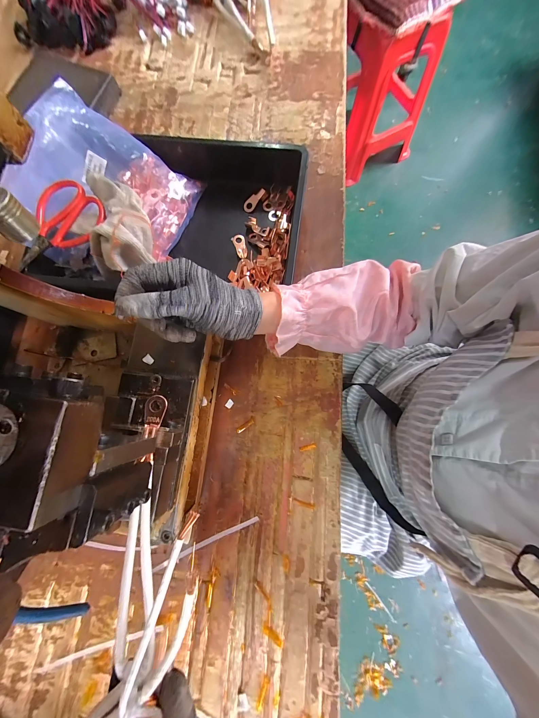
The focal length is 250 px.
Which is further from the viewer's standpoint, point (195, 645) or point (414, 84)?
point (414, 84)

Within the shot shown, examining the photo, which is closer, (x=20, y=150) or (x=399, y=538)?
(x=20, y=150)

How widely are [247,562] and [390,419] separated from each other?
28.5cm

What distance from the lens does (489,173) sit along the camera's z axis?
108.9 cm

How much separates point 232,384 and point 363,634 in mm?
1091

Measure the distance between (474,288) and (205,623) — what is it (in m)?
0.487

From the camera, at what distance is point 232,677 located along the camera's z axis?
0.973ft

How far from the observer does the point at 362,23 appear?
70.2 cm

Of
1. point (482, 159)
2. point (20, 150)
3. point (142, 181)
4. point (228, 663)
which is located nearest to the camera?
point (20, 150)

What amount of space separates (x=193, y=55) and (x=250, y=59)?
11.4cm

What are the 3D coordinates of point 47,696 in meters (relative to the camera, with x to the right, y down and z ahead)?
(-0.265, 0.403, 0.298)

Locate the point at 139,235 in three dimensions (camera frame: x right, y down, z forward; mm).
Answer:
(-170, -163, 329)

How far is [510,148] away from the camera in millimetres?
1066

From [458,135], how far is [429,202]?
336 millimetres

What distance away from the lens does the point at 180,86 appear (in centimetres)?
46.6

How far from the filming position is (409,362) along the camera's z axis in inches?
18.98

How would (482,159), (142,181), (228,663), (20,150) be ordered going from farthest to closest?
(482,159), (142,181), (228,663), (20,150)

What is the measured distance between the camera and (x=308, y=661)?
0.973ft

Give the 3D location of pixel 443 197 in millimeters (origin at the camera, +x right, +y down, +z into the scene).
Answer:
(768, -711, 1103)

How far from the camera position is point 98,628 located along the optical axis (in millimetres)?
310

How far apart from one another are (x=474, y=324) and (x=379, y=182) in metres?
1.143

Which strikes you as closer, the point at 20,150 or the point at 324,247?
the point at 20,150

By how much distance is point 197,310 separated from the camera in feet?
0.726
